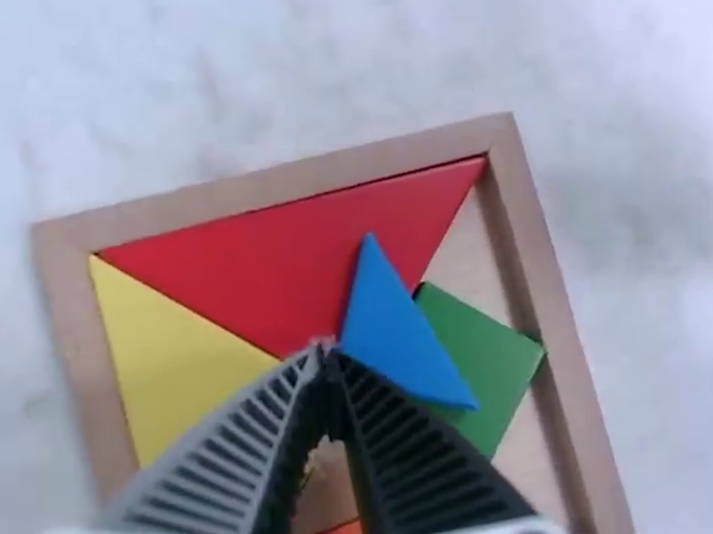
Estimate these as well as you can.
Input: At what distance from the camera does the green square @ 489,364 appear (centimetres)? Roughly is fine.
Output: 13 centimeters
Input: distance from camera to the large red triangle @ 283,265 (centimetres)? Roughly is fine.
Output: 13 centimeters
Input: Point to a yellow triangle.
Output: 163,354
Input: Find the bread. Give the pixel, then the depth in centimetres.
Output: I can't spot any bread.
